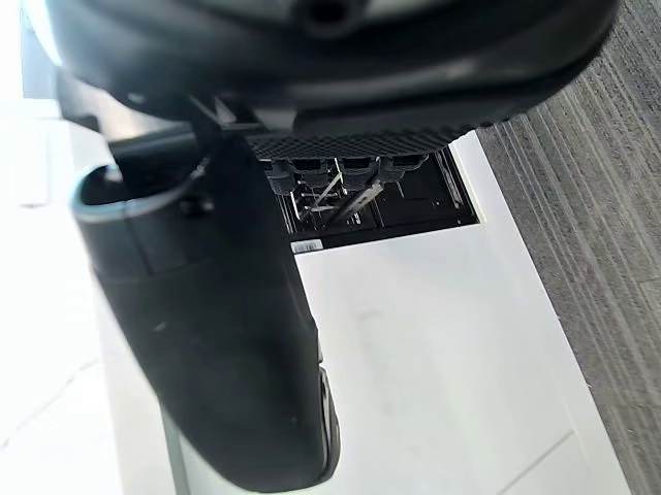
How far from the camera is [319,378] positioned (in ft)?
0.26

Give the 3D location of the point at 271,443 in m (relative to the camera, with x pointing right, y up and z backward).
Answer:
(-0.014, -0.042, -0.068)

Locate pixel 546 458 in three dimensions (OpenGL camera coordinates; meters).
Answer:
(0.359, -0.355, -0.524)

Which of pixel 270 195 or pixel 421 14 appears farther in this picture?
pixel 270 195

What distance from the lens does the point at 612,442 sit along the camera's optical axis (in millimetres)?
602

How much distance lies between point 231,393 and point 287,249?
30mm

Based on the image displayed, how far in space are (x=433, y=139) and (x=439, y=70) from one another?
0.113 ft

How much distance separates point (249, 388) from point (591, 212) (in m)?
0.74

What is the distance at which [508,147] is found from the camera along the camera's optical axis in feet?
2.36

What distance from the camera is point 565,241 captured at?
0.64 m

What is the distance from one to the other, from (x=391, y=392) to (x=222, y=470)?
41.6 centimetres

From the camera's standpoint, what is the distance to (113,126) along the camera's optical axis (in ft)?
0.16

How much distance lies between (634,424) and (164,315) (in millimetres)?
848

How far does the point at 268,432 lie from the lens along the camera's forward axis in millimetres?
66

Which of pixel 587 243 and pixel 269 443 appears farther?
pixel 587 243

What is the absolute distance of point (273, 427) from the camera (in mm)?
66

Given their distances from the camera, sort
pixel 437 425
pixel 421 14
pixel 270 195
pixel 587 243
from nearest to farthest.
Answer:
pixel 421 14, pixel 270 195, pixel 437 425, pixel 587 243

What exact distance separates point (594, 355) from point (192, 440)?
796mm

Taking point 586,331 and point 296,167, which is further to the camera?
point 586,331

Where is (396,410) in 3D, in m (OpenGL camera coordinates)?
(0.084, -0.225, -0.435)

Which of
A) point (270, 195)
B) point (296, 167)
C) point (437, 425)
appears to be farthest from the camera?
point (437, 425)

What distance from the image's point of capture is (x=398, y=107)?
0.05 meters

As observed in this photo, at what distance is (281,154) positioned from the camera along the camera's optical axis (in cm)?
8.6
